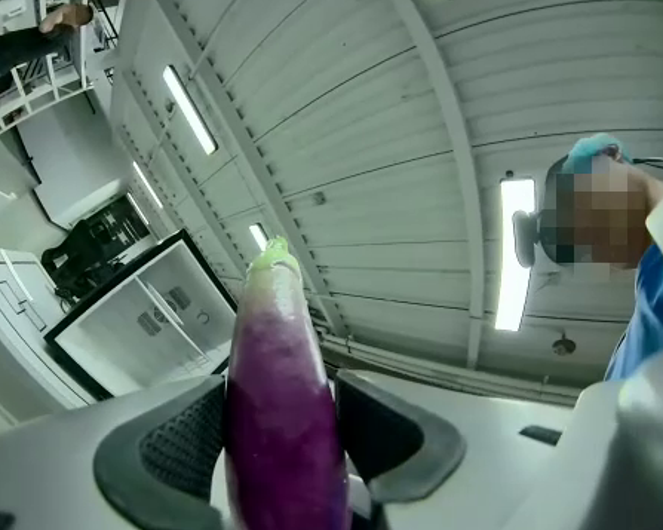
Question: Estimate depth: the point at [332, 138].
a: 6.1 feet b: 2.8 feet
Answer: a: 6.1 feet

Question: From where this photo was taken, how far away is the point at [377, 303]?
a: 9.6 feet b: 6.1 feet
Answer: a: 9.6 feet

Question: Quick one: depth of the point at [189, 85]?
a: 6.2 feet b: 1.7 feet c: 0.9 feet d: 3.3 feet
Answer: a: 6.2 feet

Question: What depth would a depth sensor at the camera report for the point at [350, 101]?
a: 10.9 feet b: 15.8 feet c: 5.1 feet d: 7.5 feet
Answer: c: 5.1 feet

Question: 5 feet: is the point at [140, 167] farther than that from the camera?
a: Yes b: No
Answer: a: Yes

